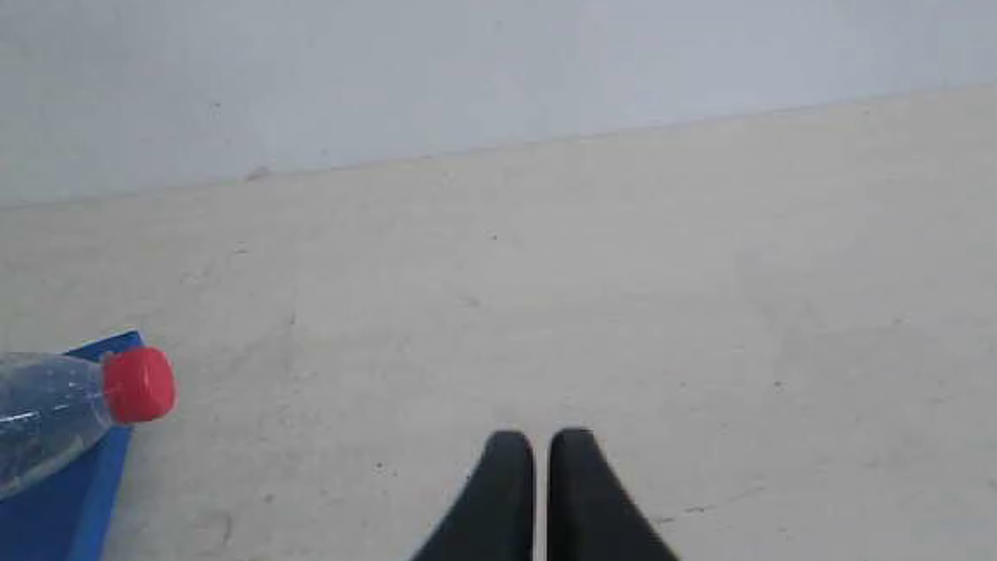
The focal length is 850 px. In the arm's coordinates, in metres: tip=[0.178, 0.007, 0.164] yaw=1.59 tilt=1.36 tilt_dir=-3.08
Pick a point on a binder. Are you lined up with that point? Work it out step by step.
Binder: pixel (61, 539)
Where the gripper would land if lowered vertically: below the image
Offset right in the image ≈ -0.220 m
Offset up in the image ≈ 0.147 m
Image right, in the arm's axes = (cos(yaw), sin(yaw)) = (cos(1.59), sin(1.59)) = (-0.019, 1.000)
Image up, in the arm's axes = (-sin(yaw), cos(yaw)) = (-1.000, -0.019)
Move = offset right · image right + offset up · image up = -0.220 · (-0.019, 1.000) + 0.147 · (-1.000, -0.019) = (-0.143, -0.223) m
New position = tip + move = (0.178, 0.007) + (-0.143, -0.223) = (0.035, -0.216) m
Length of the move = √((-0.143)² + (-0.223)²) = 0.265 m
Lined up (within 0.02 m)? 0.265 ≥ 0.02, so no
